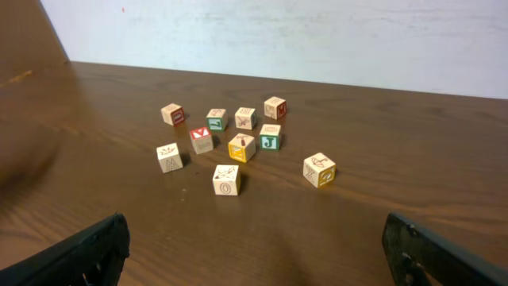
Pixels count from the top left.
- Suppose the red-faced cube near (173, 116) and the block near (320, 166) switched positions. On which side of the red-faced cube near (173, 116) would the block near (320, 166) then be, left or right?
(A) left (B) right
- A
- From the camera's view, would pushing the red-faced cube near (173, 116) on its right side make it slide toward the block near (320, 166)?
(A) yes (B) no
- B
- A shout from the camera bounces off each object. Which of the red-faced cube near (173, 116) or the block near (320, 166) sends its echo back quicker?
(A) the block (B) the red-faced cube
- A
